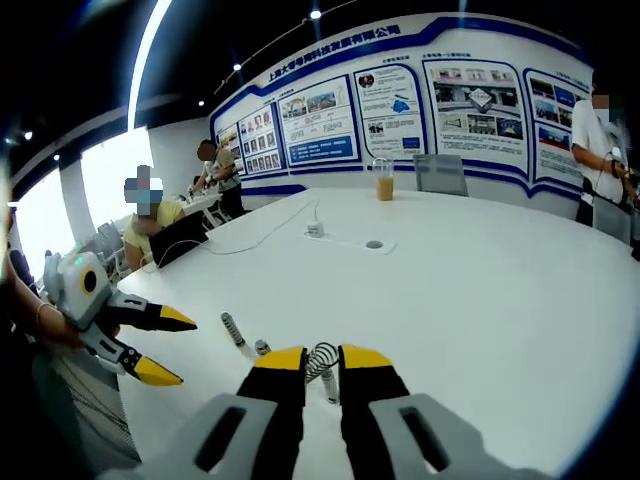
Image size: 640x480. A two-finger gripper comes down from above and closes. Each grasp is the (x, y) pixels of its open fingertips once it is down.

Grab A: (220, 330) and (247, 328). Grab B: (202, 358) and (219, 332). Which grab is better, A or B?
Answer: A

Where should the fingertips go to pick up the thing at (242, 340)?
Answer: [[216, 331], [251, 329]]

